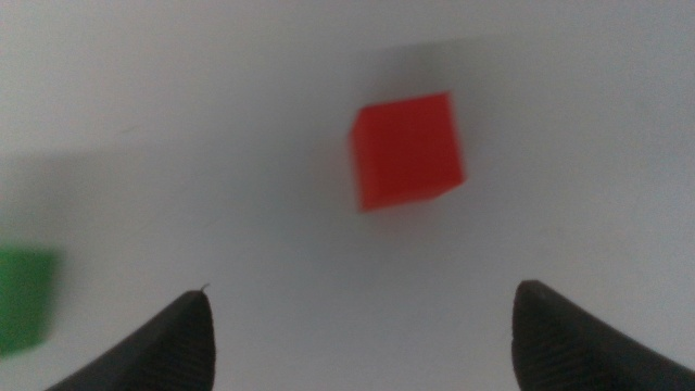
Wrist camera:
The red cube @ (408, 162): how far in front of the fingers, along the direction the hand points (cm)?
14.8
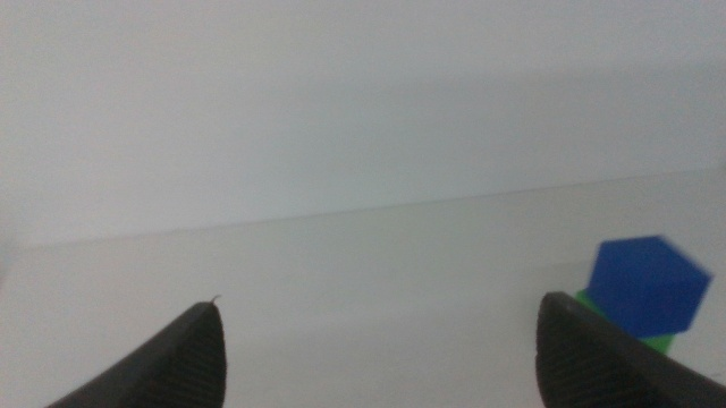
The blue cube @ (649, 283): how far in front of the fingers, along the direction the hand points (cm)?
19.9
